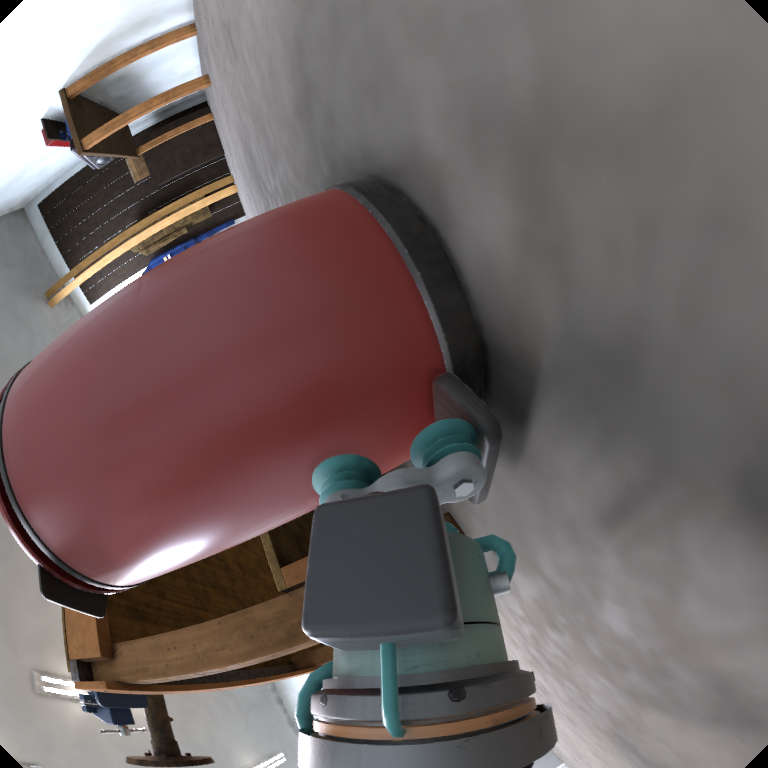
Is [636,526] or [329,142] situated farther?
[329,142]

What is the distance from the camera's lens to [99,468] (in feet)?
0.41

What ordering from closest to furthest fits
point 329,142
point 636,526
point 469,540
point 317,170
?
point 469,540 < point 636,526 < point 329,142 < point 317,170

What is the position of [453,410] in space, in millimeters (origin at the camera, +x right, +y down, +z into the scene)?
(35, 13, 157)

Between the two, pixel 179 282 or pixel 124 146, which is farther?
pixel 124 146

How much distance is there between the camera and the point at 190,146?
2167 millimetres

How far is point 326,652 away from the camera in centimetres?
112.4

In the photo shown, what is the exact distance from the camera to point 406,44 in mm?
89

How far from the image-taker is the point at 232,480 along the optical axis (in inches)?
6.07

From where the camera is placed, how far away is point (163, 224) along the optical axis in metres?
2.44

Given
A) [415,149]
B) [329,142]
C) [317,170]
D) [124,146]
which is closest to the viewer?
[415,149]

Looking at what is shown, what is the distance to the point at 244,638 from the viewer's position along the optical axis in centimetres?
35.8

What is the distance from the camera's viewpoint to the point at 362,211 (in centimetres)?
17.0

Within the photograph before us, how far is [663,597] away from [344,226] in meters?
0.28

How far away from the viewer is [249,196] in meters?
1.43

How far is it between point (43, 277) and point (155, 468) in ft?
14.55

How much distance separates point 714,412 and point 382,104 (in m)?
0.22

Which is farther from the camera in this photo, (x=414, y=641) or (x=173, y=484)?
(x=173, y=484)

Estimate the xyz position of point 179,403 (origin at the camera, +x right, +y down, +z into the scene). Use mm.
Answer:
(-103, 10, 136)

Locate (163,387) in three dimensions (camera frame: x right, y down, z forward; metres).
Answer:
(-0.112, 0.002, 0.134)

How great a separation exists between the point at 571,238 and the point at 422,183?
0.10 metres

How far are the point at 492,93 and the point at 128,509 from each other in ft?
0.88

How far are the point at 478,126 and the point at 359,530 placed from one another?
0.15m
